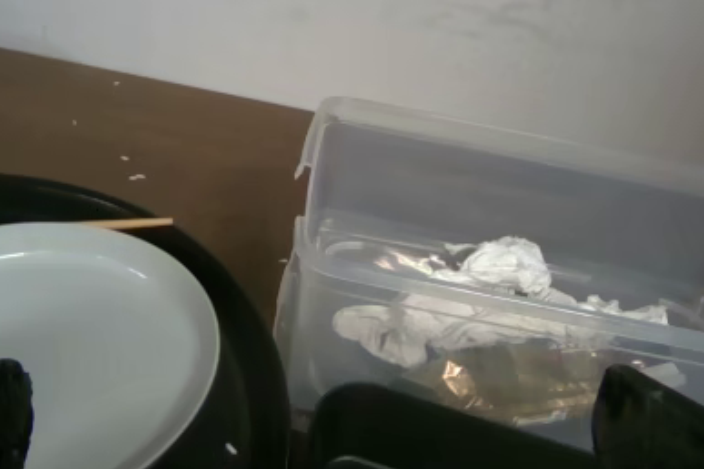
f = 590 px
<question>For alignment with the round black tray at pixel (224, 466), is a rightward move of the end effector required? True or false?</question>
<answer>False</answer>
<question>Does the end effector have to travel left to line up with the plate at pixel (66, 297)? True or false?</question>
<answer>True</answer>
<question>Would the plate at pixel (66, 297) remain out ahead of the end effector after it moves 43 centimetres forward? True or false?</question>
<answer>False</answer>
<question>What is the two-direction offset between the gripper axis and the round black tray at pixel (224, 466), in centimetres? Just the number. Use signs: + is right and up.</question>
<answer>(-3.8, -15.4)</answer>
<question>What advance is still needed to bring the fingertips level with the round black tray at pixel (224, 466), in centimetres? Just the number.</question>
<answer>11.2</answer>
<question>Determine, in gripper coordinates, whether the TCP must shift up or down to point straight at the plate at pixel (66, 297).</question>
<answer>down</answer>
